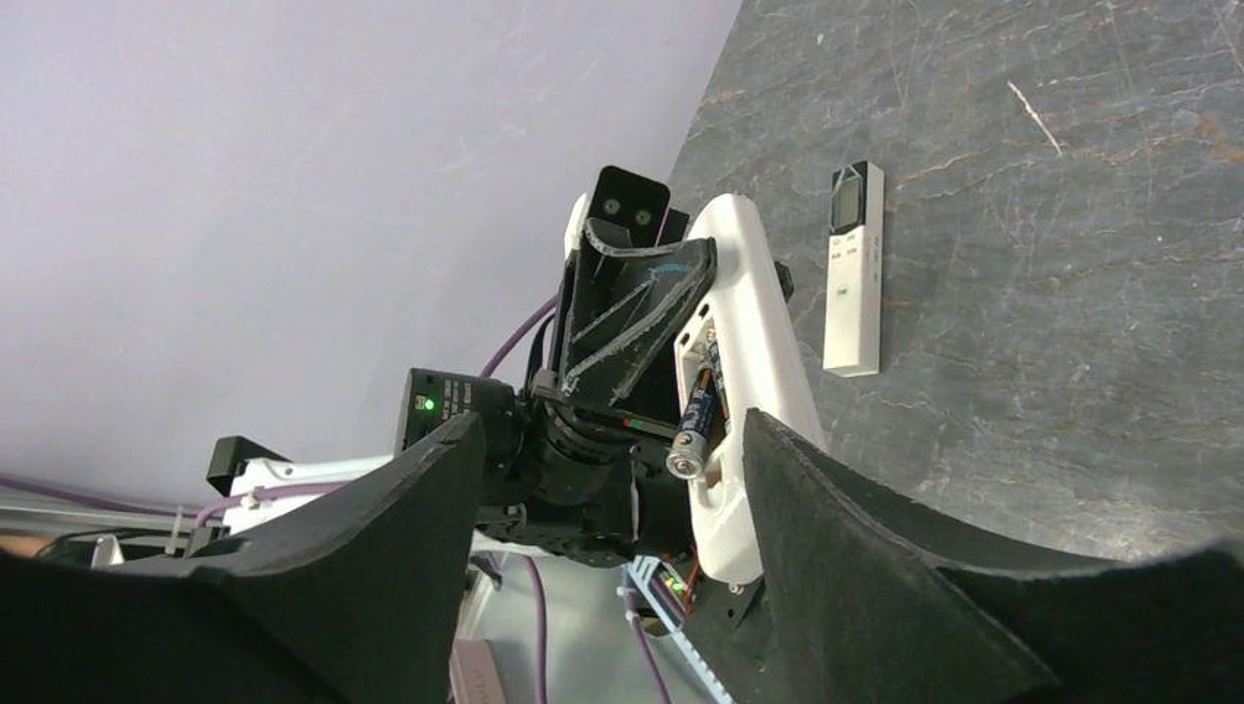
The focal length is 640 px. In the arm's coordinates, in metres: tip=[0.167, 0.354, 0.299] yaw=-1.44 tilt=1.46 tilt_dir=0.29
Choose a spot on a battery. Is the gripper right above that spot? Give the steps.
Battery: pixel (688, 448)
Going straight down, the gripper lands at: (720, 454)
Error right in the image ~ -0.010 m
Error up in the image ~ 0.004 m
Image right, in the arm's axes = (cos(yaw), sin(yaw)) = (cos(-1.44), sin(-1.44)) = (0.130, -0.991)
Image up, in the arm's axes = (-sin(yaw), cos(yaw)) = (0.991, 0.130)
Move = error right * image right + error up * image up = -0.010 * (0.130, -0.991) + 0.004 * (0.991, 0.130) = (0.003, 0.010) m
Goal = tip + move = (0.167, 0.354) + (0.003, 0.010) = (0.170, 0.364) m
Length of the move = sqrt(0.003**2 + 0.010**2) = 0.010 m
Lined up (within 0.02 m)? 0.010 < 0.02, so yes
